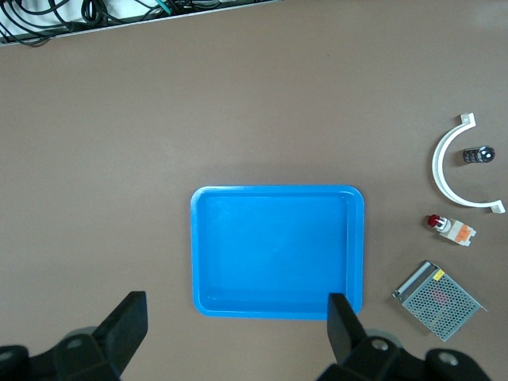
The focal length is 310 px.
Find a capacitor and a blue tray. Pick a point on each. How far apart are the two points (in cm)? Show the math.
Capacitor: pixel (484, 154), depth ≈ 53.8 cm
Blue tray: pixel (275, 248), depth ≈ 62.6 cm
Difference across the image ≈ 40.5 cm
Depth difference = 62.6 - 53.8 = 8.8 cm
Distance = √(difference across the image² + depth difference²) = √(40.5² + 8.8²) = 41.4 cm
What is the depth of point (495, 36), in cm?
57.3
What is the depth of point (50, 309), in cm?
67.1
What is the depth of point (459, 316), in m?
0.575
